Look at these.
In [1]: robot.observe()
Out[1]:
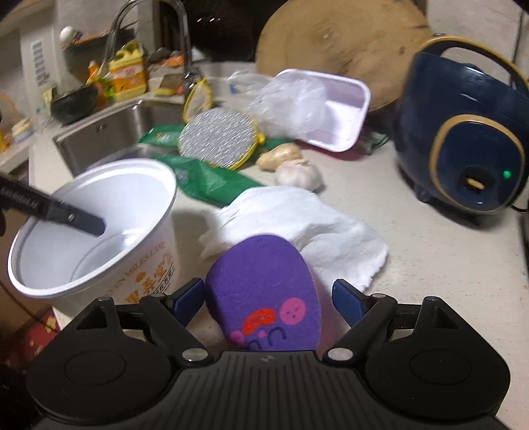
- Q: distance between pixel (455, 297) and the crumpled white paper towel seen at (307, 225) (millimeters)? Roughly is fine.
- Approximately 160 millimetres.
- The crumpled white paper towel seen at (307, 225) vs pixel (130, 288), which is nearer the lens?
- I'd say pixel (130, 288).
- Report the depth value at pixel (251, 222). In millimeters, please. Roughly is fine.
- It's about 199 millimetres away.
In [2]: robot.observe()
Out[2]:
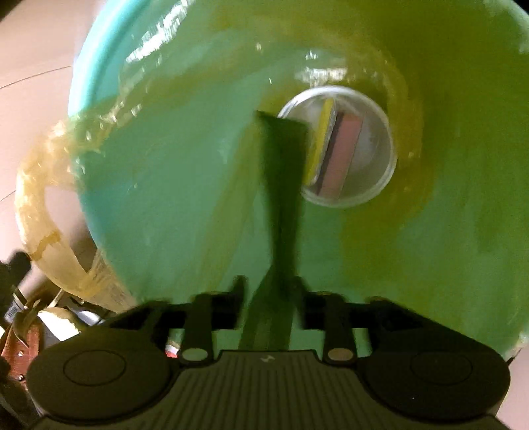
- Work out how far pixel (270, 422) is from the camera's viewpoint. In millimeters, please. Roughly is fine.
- The depth is 34 millimetres.
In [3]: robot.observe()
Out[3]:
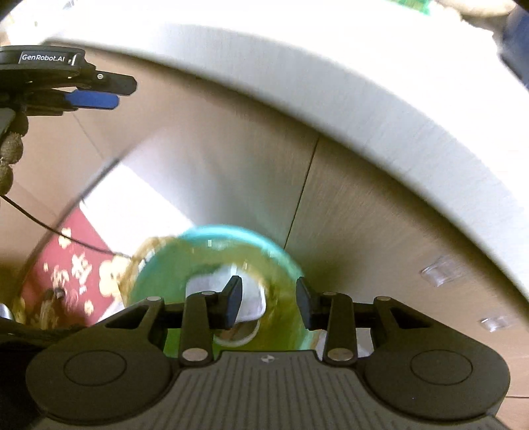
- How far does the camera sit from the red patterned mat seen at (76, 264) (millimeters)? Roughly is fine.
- Roughly 848 millimetres from the viewpoint.
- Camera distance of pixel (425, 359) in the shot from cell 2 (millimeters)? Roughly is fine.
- The camera is 46 millimetres from pixel (425, 359) in the shot from cell 2.
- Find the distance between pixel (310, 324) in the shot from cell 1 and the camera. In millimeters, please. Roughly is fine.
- That's 100 millimetres.
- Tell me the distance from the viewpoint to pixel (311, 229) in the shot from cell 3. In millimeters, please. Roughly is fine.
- Pixel (311, 229) in the shot from cell 3 sits about 311 millimetres away.
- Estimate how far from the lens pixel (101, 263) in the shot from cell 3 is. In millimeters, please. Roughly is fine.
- 860 millimetres, roughly.
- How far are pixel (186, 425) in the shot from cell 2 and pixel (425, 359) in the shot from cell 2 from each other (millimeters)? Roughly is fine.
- About 57 millimetres apart.
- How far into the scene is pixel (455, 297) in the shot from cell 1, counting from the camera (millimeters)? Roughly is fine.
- Roughly 172 millimetres from the viewpoint.
